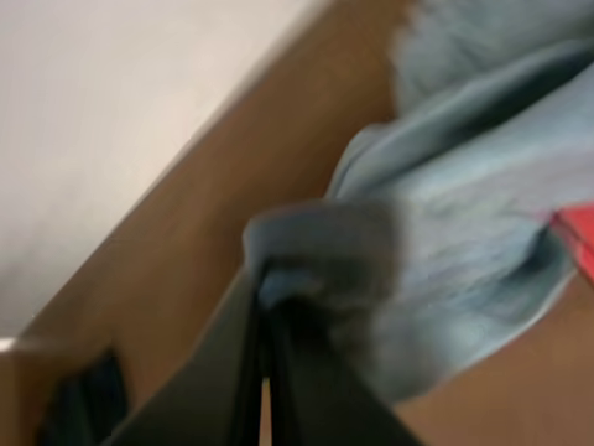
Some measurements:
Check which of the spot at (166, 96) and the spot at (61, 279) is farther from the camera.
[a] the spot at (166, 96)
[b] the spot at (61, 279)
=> b
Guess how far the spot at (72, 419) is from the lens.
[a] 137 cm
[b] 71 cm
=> b
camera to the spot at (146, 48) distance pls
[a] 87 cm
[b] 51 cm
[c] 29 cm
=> b
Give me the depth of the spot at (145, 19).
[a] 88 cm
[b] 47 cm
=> b
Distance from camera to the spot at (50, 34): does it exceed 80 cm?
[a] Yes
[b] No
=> b
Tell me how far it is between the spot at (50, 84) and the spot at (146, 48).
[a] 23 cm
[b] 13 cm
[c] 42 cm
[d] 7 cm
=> b
